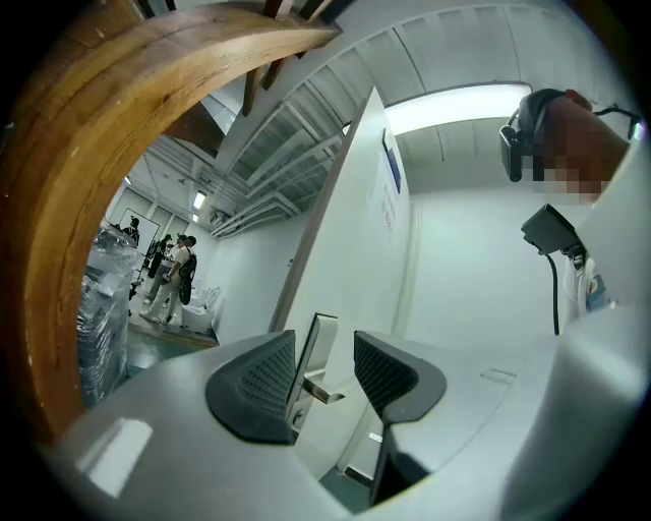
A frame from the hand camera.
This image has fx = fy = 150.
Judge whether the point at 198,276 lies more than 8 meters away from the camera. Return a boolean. False
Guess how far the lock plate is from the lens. Approximately 0.25 meters
